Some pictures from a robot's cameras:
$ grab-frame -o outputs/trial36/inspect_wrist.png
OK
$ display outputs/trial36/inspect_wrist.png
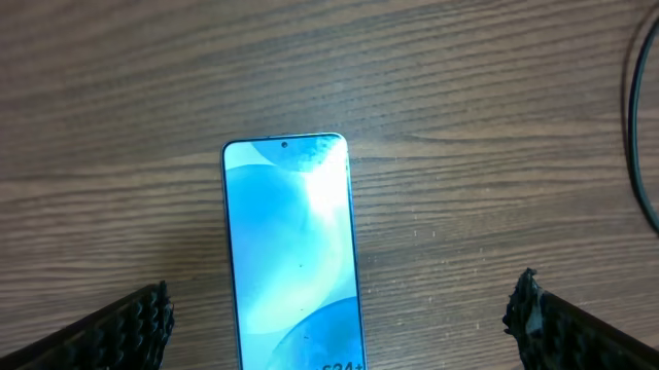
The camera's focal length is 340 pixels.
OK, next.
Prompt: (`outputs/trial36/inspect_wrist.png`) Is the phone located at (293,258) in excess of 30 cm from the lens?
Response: no

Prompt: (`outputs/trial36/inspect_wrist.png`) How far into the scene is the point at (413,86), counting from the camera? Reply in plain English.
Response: The camera is 22.2 cm from the point at (413,86).

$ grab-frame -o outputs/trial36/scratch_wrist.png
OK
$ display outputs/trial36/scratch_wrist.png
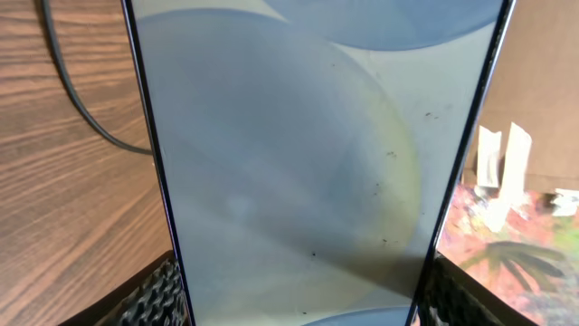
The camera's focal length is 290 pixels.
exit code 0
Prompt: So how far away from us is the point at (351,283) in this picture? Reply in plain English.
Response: Somewhere near 9.4 cm.

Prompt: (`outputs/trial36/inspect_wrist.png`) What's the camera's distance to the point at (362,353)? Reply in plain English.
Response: Roughly 20.9 cm from the viewpoint.

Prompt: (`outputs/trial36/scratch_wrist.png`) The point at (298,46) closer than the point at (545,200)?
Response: yes

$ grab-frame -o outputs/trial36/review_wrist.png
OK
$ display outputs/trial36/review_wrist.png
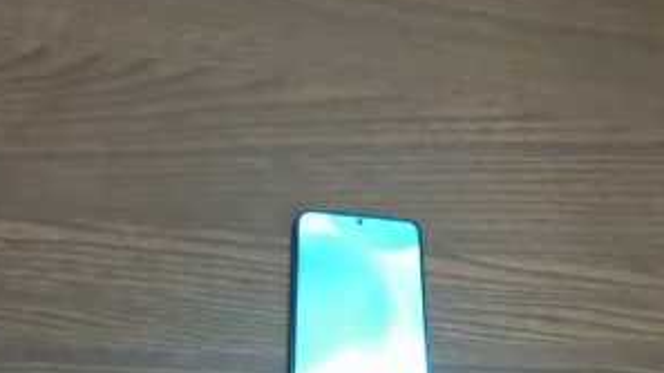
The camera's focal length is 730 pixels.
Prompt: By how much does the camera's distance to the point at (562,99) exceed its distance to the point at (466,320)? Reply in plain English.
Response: 11.3 cm behind.

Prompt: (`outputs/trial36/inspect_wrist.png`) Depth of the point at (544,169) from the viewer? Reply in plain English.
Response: The depth is 23.3 cm.

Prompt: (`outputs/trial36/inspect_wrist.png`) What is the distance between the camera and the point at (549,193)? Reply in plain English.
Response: The camera is 23.3 cm from the point at (549,193).

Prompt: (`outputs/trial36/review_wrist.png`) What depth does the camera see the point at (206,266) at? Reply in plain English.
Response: 40.4 cm.

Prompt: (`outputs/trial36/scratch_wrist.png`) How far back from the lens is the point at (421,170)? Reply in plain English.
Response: That's 7.7 cm.

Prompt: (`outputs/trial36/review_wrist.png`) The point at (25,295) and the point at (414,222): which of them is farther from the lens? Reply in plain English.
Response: Looks like the point at (414,222).

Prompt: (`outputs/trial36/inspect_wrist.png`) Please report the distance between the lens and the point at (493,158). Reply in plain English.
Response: It's about 22.8 cm away.

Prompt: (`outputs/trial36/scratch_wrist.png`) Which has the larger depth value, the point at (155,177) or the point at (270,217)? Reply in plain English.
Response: the point at (155,177)

